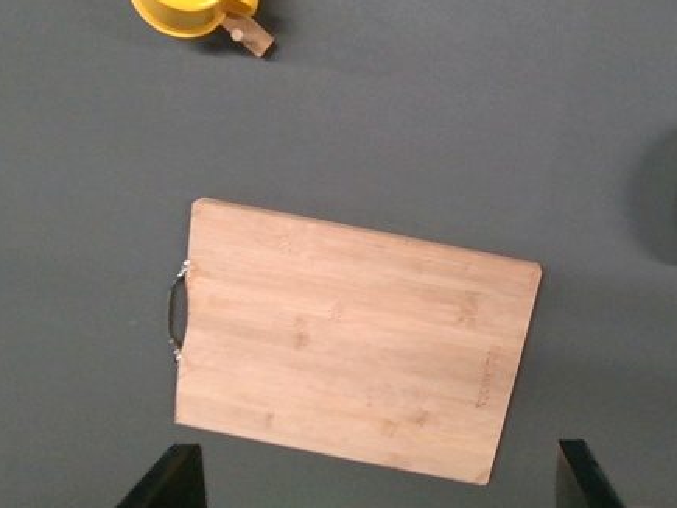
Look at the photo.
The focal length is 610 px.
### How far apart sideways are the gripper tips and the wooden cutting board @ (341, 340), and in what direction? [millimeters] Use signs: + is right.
-67

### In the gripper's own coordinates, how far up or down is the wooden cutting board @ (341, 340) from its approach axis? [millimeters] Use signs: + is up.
-60

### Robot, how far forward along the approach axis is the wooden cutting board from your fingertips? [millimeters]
422

